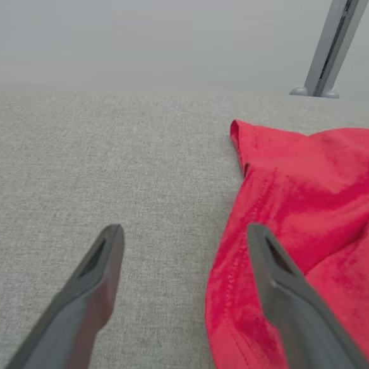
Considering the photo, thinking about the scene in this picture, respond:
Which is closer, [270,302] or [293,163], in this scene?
[270,302]

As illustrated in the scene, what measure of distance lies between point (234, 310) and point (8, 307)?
114 millimetres

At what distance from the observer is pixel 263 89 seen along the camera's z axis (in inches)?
27.02

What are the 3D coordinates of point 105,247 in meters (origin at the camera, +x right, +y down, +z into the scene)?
(-0.023, 0.018, 0.090)

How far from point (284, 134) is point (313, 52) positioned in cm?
47.2

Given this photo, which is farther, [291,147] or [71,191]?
[291,147]

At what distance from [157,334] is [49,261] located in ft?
0.25

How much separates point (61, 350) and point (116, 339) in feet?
0.30

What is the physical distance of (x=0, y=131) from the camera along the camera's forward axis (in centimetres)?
28.0

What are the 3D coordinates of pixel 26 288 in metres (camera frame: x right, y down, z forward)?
(-0.084, 0.055, 0.164)

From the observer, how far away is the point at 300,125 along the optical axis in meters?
0.31

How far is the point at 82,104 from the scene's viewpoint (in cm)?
32.9

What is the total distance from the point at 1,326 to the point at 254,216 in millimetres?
142

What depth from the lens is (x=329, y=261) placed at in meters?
0.17

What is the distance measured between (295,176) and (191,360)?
119 millimetres

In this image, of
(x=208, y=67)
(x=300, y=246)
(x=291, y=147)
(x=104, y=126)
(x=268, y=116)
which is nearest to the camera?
(x=300, y=246)

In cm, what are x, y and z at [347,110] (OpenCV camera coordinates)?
(18.4, -8.3, 34.6)

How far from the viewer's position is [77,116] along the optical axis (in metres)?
0.30

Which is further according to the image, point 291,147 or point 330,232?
point 291,147

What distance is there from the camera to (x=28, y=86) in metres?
0.36

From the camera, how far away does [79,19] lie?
603 mm

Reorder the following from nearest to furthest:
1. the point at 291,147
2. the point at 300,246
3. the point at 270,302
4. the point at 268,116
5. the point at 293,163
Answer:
the point at 270,302, the point at 300,246, the point at 293,163, the point at 291,147, the point at 268,116

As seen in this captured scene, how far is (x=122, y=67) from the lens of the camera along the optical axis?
664mm
